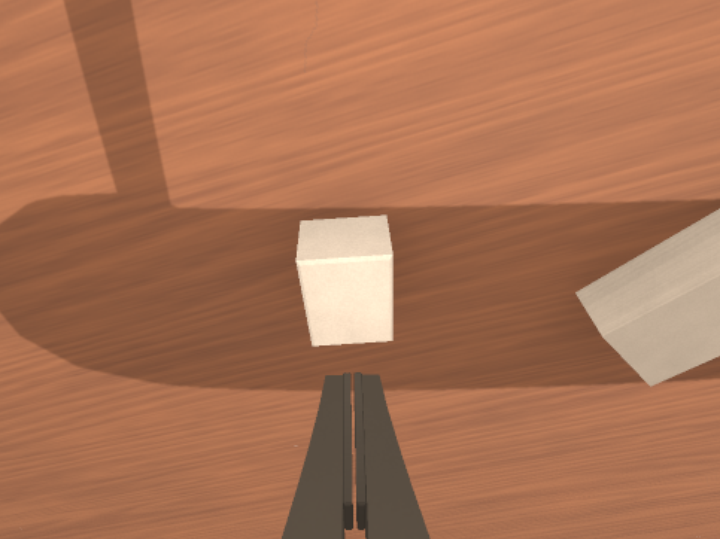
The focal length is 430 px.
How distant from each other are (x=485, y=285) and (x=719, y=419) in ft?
0.63

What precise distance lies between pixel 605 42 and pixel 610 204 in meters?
0.06

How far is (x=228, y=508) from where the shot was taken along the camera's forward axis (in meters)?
0.30

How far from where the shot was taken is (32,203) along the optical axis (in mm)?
141

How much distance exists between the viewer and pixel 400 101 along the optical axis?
125mm

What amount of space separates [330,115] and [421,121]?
0.03 m

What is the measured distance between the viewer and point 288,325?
18.3 centimetres

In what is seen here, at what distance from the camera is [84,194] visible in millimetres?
140

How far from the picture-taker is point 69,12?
10.8cm

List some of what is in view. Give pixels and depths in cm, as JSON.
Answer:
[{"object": "block", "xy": [346, 279], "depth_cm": 13.5}]

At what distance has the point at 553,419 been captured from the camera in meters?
0.24

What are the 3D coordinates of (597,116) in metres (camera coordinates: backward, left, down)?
(-0.130, -0.071, -0.046)

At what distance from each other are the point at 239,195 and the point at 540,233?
4.21 inches

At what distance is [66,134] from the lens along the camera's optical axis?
0.418ft

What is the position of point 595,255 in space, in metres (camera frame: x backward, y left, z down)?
(-0.165, -0.090, -0.005)
